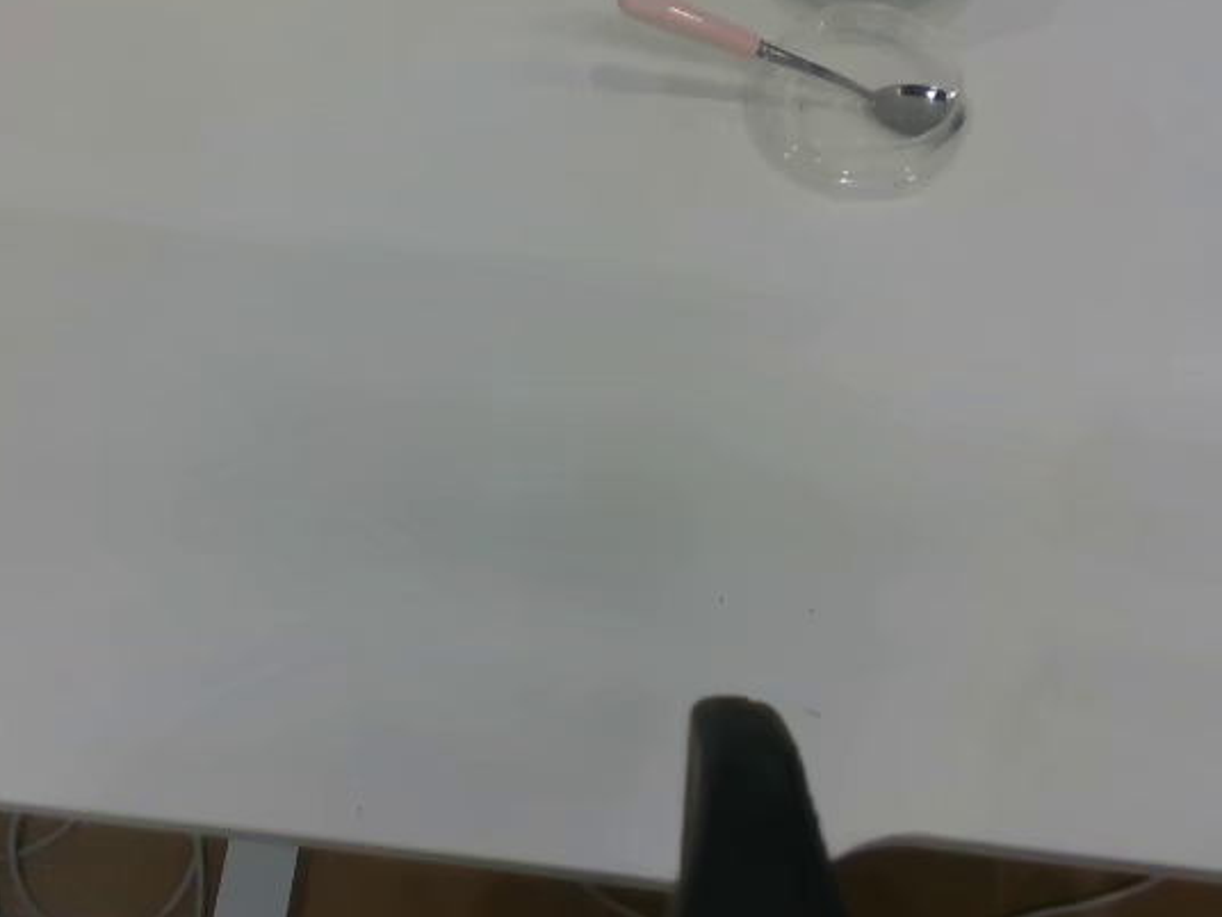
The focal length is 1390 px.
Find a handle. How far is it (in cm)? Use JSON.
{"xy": [666, 12], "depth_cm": 59.0}
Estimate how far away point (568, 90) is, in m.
0.578
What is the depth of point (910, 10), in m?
0.601
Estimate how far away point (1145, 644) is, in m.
0.487
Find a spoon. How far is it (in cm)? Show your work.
Location: (910, 108)
Edges: (620, 7), (942, 118)
Size in pixels = √((942 − 620)² + (118 − 7)²) = 341 px
Real size ≈ 14.1 cm
Distance from the camera = focal length × real size / size in pixels = 1390 × 14.1 / 341 = 57.5 cm
